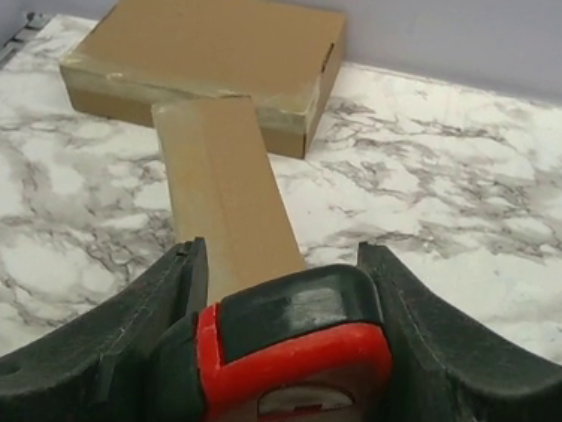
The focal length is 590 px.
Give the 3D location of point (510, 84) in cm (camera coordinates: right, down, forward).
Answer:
(26.9, -14.8, 66.8)

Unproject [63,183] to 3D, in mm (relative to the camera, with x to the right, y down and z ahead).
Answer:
(-212, -27, 581)

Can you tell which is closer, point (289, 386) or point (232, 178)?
point (289, 386)

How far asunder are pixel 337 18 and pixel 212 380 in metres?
0.620

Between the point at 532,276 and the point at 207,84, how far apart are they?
13.92 inches

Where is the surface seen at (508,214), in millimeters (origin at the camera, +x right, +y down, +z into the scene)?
(219, 4, 552)

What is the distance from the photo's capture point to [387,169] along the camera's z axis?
0.589 meters

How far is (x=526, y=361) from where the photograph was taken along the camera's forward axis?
7.4cm

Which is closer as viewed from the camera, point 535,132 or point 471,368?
point 471,368

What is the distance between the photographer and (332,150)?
1.996 ft

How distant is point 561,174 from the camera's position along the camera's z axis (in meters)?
0.585

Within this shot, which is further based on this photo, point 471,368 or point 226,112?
point 226,112

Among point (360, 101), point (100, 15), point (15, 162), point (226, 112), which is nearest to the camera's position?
point (226, 112)

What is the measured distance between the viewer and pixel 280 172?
0.588 metres

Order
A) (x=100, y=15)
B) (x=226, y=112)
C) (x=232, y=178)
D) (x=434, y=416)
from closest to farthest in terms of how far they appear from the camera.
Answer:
(x=434, y=416)
(x=232, y=178)
(x=226, y=112)
(x=100, y=15)

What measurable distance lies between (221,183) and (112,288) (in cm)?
21.6

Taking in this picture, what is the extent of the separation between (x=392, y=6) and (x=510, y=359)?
0.626 meters

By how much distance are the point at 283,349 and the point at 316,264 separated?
43.5 centimetres

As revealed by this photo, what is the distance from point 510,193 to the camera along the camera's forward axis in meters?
0.569

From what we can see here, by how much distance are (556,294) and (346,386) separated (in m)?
0.466

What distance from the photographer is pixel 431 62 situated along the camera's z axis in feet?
2.225

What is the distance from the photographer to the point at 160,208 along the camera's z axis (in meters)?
0.559

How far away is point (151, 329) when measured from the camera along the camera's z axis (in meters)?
0.100
